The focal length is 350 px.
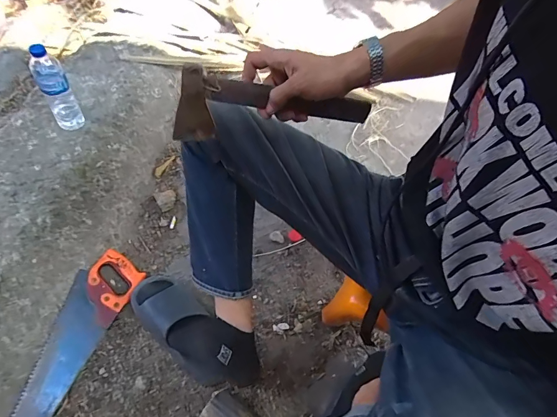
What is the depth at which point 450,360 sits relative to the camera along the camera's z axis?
0.401 metres

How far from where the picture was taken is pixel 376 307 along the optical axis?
21.48 inches

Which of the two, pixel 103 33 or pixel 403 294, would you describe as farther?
pixel 103 33

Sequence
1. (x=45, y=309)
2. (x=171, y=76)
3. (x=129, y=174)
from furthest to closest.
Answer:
(x=171, y=76) > (x=129, y=174) > (x=45, y=309)

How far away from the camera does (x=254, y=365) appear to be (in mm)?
683

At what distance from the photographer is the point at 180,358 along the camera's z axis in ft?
2.401

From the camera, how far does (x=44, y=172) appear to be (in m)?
0.849

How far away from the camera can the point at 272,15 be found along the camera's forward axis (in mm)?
1259

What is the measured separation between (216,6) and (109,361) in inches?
44.49

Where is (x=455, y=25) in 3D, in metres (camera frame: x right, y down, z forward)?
(0.216, -0.223, 0.437)

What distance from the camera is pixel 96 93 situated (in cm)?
99.3

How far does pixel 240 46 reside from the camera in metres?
1.132

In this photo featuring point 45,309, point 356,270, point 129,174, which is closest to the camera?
point 356,270

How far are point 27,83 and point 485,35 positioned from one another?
1.482 m

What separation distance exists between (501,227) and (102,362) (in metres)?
0.792

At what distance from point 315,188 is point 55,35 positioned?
4.424 ft

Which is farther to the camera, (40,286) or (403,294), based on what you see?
(40,286)

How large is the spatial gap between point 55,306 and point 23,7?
145.8 cm

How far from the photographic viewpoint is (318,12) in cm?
127.2

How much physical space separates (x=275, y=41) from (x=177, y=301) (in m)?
0.889

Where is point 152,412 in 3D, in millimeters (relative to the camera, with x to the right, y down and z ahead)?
(-258, 419, 705)

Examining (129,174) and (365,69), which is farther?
(129,174)

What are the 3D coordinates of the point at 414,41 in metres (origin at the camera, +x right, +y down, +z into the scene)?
(0.169, -0.207, 0.444)
